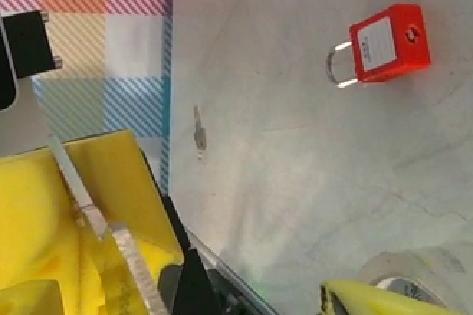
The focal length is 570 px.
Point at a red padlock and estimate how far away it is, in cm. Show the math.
Location: (390, 42)
Edge pixels: (367, 19), (386, 79)
Size in the image = √((386 − 367)² + (79 − 19)²) = 63 px
True size ≈ 4.0 cm
Distance = focal length × true size ÷ size in the image = 570 × 4.0 ÷ 63 = 36.2 cm
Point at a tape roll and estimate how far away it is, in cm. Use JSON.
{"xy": [460, 276], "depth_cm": 27.6}
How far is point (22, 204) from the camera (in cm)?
10.2
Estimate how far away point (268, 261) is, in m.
0.521
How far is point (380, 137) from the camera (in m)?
0.377
